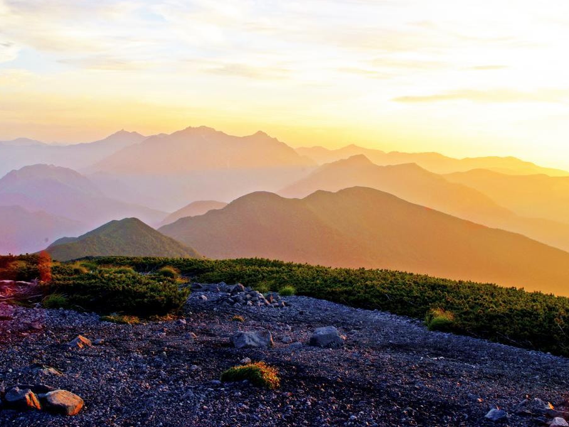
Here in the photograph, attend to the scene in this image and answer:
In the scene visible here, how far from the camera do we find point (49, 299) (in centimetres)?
1639

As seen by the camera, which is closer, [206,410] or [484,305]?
[206,410]

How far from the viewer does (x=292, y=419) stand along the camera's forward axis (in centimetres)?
942

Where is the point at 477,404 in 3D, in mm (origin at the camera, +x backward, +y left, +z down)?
(-10532, -4076, 4021)

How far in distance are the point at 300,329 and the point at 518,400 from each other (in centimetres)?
822

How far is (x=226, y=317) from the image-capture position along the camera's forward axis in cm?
1800

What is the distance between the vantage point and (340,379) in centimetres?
1165

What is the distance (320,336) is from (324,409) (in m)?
5.03

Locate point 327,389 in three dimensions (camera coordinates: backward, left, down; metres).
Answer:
(-10.99, -0.95, 3.85)

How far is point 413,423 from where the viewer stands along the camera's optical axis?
31.3 ft

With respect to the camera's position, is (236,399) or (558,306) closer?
(236,399)

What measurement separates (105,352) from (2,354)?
2213 millimetres

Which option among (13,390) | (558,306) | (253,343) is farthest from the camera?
(558,306)

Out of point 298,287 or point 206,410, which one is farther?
point 298,287

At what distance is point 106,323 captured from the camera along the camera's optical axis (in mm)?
15398

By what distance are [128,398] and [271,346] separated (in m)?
4.92

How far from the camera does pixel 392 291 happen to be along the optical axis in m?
22.1

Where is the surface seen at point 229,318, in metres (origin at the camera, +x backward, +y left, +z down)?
(-17.96, 1.96, 3.72)

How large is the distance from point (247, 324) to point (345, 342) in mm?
3693

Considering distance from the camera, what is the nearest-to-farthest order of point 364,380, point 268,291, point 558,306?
point 364,380, point 558,306, point 268,291

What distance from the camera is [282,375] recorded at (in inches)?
456

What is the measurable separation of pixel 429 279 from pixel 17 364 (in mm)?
19484

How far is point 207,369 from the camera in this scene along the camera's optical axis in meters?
11.9
